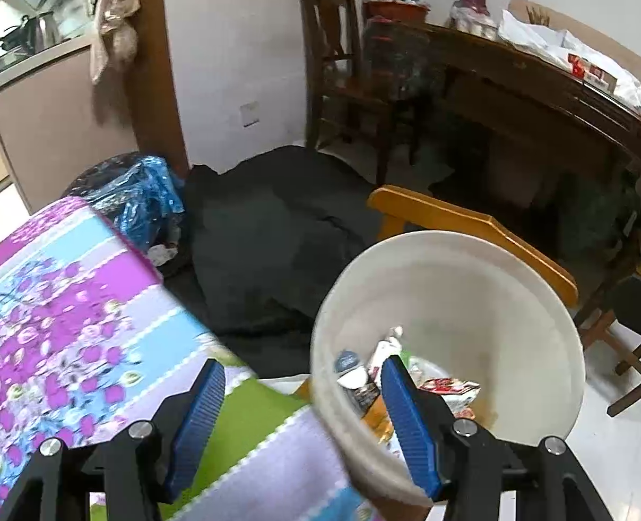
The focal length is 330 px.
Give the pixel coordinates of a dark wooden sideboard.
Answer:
[566,111]

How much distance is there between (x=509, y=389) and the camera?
32.0cm

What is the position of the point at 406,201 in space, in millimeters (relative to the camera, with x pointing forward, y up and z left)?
(383, 73, -105)

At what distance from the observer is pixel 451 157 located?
1.439 metres

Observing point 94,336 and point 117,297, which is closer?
point 94,336

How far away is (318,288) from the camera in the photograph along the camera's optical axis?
31.18 inches

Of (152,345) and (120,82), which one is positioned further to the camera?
(120,82)

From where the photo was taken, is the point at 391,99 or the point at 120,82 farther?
the point at 391,99

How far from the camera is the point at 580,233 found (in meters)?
0.953

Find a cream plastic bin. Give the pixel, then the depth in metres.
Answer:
(503, 276), 0.317 metres

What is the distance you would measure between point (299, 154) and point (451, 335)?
1.044m

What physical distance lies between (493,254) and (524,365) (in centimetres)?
12.9

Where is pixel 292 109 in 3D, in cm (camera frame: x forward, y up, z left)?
(136.0, 68.7, 11.8)

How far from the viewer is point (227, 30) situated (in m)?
0.884

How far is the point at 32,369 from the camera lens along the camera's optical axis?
0.646 ft

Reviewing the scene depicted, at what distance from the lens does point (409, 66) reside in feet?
4.272

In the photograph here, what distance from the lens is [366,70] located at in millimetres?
1429

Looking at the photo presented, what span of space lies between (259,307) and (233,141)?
0.741 meters

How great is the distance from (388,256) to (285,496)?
0.227 metres
